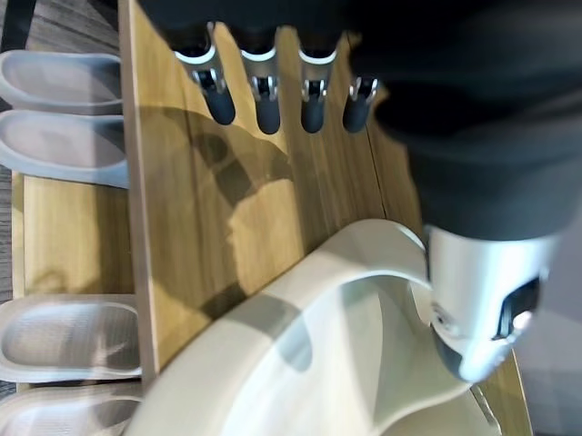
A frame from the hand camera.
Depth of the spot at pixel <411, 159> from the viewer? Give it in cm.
7.1 cm.

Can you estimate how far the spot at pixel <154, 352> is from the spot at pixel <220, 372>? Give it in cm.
3.4 cm.

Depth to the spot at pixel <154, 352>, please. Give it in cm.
13.0 cm.

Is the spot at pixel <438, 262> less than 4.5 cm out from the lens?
No.

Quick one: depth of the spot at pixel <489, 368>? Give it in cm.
10.9 cm.

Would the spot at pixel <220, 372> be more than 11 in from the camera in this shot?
No.

